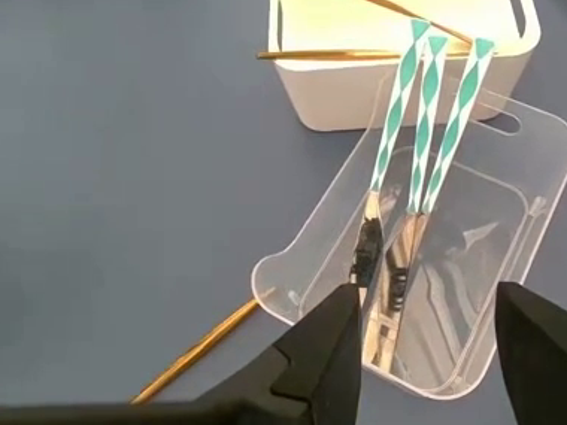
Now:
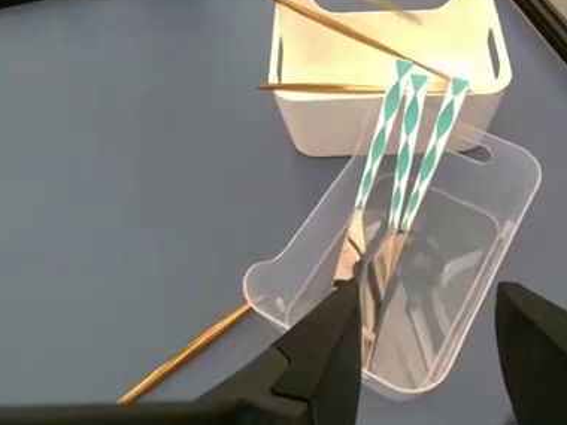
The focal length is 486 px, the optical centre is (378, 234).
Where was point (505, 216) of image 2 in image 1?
[535, 193]
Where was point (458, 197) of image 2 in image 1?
[485, 173]
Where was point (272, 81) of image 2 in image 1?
[272, 49]
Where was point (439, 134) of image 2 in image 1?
[462, 104]
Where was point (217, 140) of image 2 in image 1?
[215, 117]
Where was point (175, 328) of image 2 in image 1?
[181, 326]
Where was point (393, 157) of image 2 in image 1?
[411, 129]
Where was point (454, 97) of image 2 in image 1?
[478, 61]
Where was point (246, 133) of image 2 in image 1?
[247, 108]
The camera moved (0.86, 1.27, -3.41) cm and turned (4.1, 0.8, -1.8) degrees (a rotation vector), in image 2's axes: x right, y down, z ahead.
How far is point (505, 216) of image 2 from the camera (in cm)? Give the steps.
Match in image 1: (535, 193)
Lens distortion: small
Corrected for the turn = (535, 193) rotated by (-4.1, -0.8, 1.8) degrees = (528, 233)
Shift in x = 528 - 505 = 23 px
Pixels from centre = 528 - 378 = 150 px
Depth = (focal length × move right - pixels from centre × move ahead) / shift = (486 × 0.86 - 150 × (-3.41)) / 23 = (417.96 - (-511.5)) / 23 = 929.46 / 23 = 40.4 cm
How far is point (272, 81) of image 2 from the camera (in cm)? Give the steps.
Match in image 1: (272, 49)
Lens distortion: small
Corrected for the turn = (272, 49) rotated by (-4.1, -0.8, 1.8) degrees = (273, 84)
Shift in y = 84 - 81 = 3 px, too small to triangulate
Depth ≈ 38.5 cm
